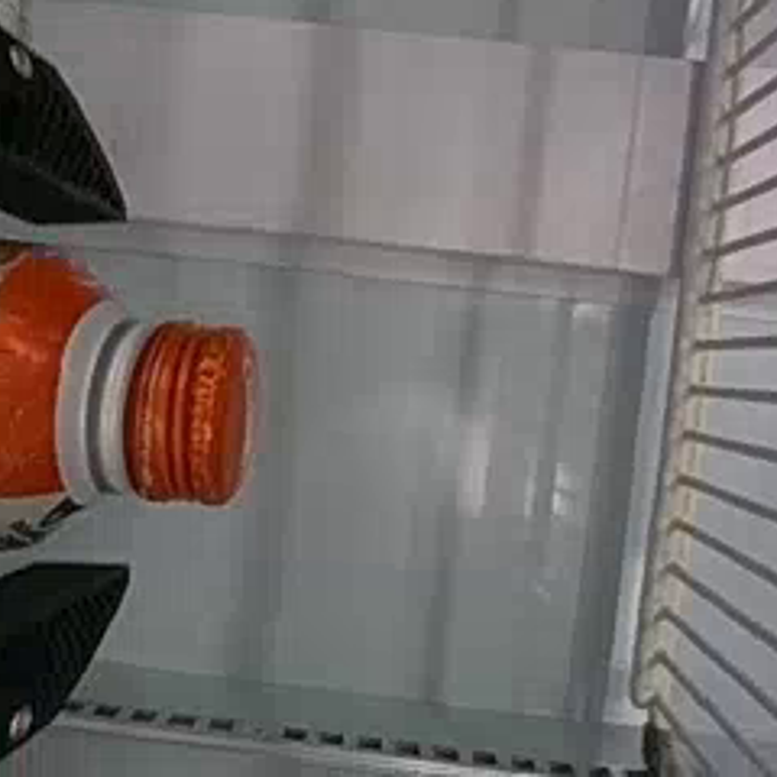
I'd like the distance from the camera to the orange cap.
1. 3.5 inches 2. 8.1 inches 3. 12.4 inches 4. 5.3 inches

4

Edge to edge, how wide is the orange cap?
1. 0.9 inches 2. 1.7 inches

1

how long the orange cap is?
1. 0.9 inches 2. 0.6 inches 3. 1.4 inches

3

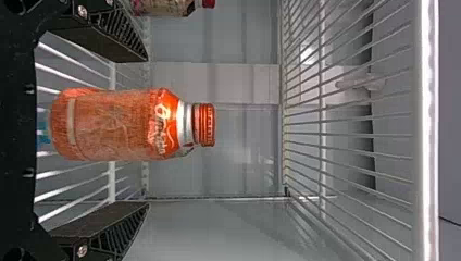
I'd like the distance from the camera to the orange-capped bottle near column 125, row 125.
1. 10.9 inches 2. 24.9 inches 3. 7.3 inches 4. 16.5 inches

3

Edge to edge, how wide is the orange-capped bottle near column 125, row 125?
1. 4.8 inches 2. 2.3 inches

2

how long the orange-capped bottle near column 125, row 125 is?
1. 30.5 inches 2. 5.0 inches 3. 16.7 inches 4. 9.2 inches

2

